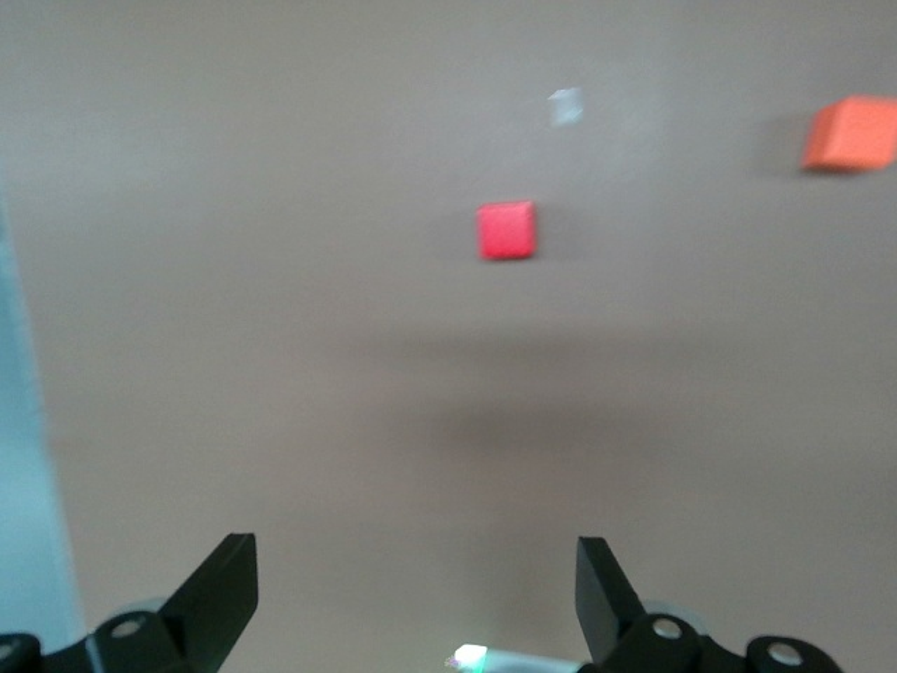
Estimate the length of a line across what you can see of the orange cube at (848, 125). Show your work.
Actual size ≈ 5.9 cm
Opposite edges: (848, 97), (848, 171)
Size in pixels = 171 - 97 = 74 px
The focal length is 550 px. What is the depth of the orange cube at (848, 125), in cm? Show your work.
Depth = focal length * actual size / size in pixels = 550 * 5.9 / 74 = 43.9 cm
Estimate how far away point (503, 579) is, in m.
0.65
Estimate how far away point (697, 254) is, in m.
0.53
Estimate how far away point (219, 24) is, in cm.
55.8
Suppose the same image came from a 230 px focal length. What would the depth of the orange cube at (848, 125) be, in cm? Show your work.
Depth = focal length * actual size / size in pixels = 230 * 5.9 / 74 = 18.3 cm
